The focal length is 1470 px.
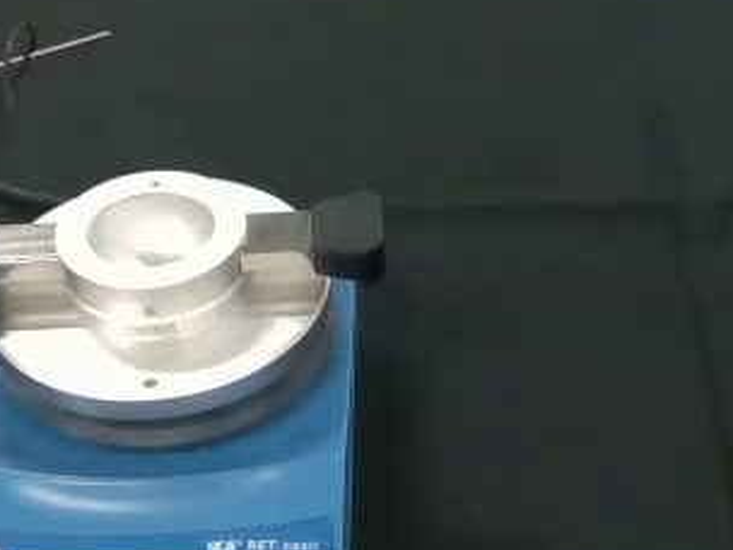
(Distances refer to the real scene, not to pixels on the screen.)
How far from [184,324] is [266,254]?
4.7 cm

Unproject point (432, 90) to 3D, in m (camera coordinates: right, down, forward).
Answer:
(0.040, -0.113, 0.894)

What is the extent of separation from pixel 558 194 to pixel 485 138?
0.065 metres

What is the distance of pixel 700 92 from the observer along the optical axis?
2.906 ft

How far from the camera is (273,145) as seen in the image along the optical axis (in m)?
0.855

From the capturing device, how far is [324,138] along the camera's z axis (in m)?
0.858

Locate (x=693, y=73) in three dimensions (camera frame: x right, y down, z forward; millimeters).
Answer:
(202, -125, 902)

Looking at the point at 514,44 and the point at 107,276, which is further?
the point at 514,44

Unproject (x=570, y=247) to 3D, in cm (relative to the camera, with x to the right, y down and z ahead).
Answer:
(10.8, -1.5, 77.8)

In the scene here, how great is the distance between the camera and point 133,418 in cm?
58.4

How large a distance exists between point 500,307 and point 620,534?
0.153 metres

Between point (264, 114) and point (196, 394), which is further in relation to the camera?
point (264, 114)

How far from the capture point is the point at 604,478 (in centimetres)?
65.5

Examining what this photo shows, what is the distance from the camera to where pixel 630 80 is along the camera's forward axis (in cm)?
89.6

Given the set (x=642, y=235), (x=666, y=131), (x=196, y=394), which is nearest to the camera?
(x=196, y=394)

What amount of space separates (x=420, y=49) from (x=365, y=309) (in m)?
0.247

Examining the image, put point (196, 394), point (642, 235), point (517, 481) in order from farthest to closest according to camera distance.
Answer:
point (642, 235), point (517, 481), point (196, 394)

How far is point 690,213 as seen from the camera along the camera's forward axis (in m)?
0.797

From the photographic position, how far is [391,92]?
893 millimetres

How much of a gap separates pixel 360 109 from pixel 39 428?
1.123 feet

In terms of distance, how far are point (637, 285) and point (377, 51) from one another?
0.265m

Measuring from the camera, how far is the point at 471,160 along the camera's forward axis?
838 mm

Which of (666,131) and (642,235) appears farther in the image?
(666,131)
